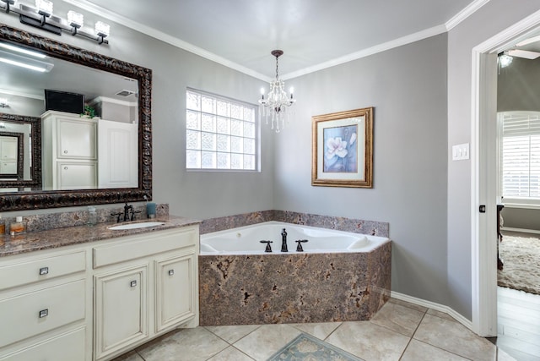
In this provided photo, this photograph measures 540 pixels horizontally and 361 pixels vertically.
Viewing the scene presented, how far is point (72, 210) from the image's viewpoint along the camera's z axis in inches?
79.9

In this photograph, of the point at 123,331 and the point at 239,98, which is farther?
the point at 239,98

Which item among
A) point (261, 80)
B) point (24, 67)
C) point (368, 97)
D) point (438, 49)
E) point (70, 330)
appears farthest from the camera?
point (261, 80)

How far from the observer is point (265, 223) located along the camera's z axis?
3.55 m

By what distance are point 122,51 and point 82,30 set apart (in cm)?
30

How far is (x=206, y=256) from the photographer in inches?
87.4

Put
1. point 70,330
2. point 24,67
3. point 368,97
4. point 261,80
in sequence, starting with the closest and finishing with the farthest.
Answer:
point 70,330
point 24,67
point 368,97
point 261,80

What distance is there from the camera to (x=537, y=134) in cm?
493

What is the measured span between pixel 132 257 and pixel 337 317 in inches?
66.7

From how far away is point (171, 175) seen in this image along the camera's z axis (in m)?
2.65

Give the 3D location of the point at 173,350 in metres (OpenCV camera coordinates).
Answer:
(-0.68, 1.20, 1.91)

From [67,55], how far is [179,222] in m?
1.48

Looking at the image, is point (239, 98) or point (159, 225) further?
point (239, 98)

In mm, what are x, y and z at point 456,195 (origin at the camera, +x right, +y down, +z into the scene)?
(1590, 129, 2305)

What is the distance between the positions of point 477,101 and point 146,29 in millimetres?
2802

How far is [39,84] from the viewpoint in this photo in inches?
74.2

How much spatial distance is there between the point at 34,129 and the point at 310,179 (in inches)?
104

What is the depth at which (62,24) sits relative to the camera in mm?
1959

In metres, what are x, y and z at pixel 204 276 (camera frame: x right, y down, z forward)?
(-0.53, 0.79, 2.21)

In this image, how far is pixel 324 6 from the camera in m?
2.11

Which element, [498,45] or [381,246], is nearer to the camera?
[498,45]

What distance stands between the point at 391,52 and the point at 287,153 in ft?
5.36

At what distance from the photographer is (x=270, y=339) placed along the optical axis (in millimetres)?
2033
